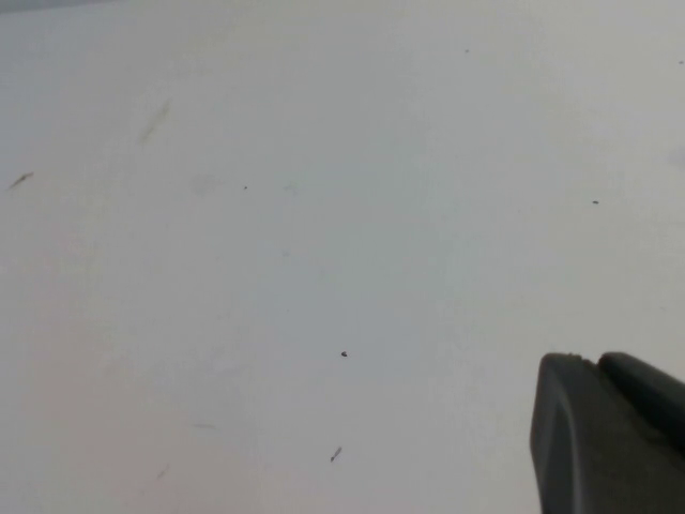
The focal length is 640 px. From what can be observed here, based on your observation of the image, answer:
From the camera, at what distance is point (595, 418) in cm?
8.7

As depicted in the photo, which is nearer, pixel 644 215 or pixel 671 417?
pixel 671 417

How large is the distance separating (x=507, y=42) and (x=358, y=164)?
14.2 centimetres

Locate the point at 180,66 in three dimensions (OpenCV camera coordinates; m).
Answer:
(-0.105, -0.132, 0.433)

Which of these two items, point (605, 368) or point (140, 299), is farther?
point (140, 299)

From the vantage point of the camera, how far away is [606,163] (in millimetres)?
319

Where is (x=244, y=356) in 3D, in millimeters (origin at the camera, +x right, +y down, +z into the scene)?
(-39, 38, 268)

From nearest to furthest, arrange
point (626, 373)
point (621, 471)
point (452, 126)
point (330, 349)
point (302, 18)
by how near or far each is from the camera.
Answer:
point (621, 471) < point (626, 373) < point (330, 349) < point (452, 126) < point (302, 18)

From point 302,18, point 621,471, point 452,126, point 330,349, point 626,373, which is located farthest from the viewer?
point 302,18

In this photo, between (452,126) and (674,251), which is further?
(452,126)

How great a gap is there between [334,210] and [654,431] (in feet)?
0.808

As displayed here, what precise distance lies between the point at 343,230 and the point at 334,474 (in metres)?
0.124

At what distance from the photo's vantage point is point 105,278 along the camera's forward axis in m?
0.312

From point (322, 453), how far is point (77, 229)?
18.9cm

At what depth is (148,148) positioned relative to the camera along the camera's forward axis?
379mm

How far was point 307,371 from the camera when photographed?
25.8 centimetres

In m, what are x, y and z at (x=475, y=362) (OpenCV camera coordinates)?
(0.053, 0.037, 0.250)

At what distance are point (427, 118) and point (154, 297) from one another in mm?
179

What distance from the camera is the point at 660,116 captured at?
13.31 inches

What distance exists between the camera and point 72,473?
241mm

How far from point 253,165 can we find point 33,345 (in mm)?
143

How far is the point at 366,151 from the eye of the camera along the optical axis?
35.1cm

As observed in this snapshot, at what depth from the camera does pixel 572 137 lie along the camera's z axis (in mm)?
335
